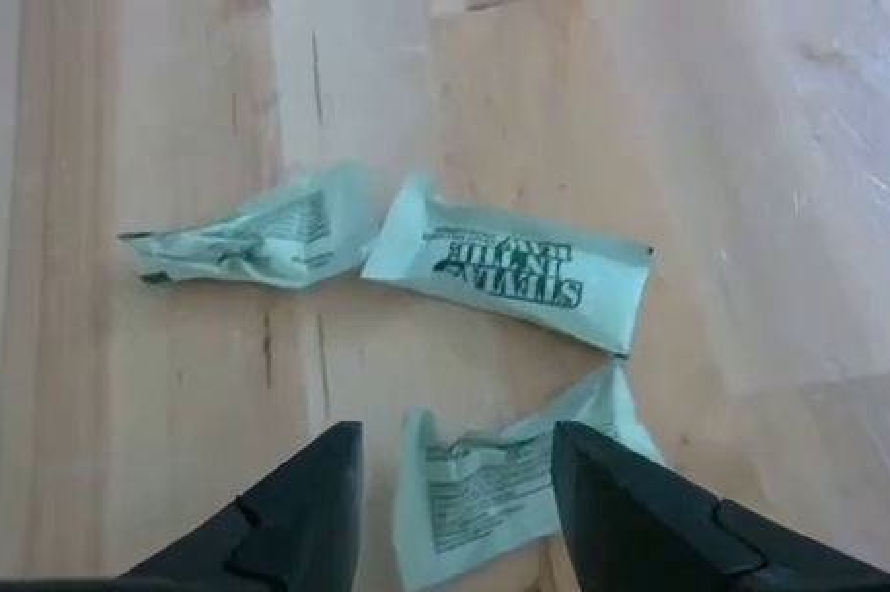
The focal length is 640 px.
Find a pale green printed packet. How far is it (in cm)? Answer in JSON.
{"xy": [295, 236], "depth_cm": 14.5}
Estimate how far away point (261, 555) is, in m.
0.062
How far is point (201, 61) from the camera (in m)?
0.176
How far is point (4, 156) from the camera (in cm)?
16.8
